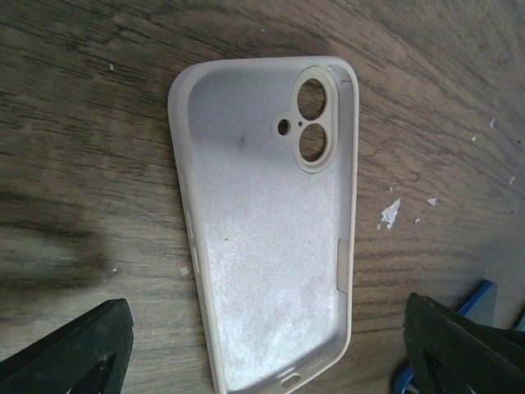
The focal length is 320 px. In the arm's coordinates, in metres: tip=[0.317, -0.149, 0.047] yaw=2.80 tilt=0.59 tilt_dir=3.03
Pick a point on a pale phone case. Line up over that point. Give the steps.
Pale phone case: at (267, 231)
Going straight down, the gripper lands at: (213, 264)
Error right in the picture ≈ 0.026 m
Error up in the picture ≈ 0.008 m
Picture right, in the arm's axes = (cos(yaw), sin(yaw)) = (cos(2.80), sin(2.80)) = (-0.942, 0.335)
Picture up, in the arm's axes = (-sin(yaw), cos(yaw)) = (-0.335, -0.942)
Move = error right × picture right + error up × picture up = 0.026 × (-0.942, 0.335) + 0.008 × (-0.335, -0.942) = (-0.027, 0.001) m
Target = tip + move = (0.317, -0.149) + (-0.027, 0.001) = (0.290, -0.148) m
Distance to move = √((-0.027)² + 0.001²) = 0.027 m
Lined up before moving (within 0.02 m)? 0.027 ≥ 0.02, so no
